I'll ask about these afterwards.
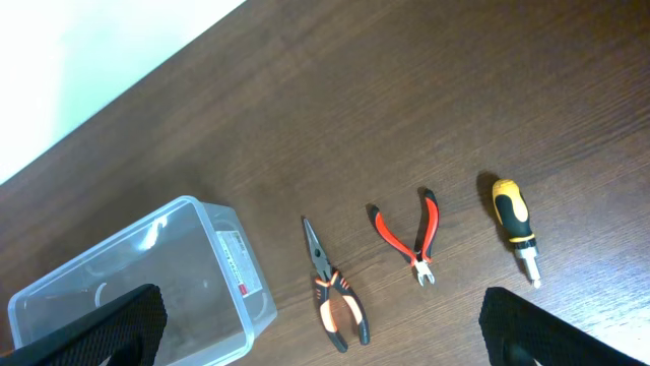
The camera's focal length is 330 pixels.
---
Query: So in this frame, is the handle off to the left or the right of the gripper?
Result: right
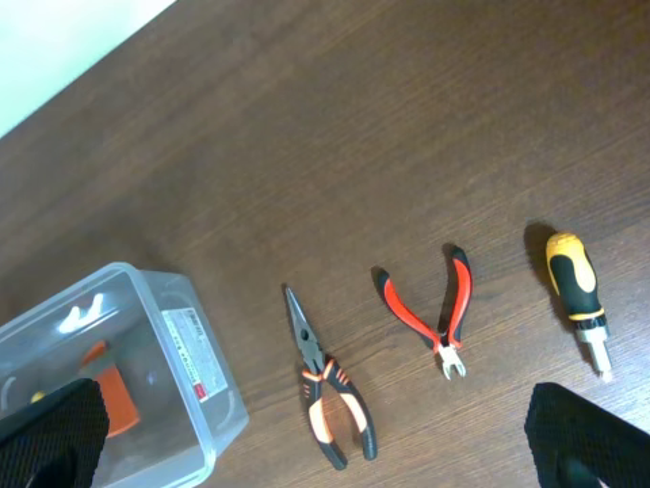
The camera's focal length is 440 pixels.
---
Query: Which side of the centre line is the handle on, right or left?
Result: right
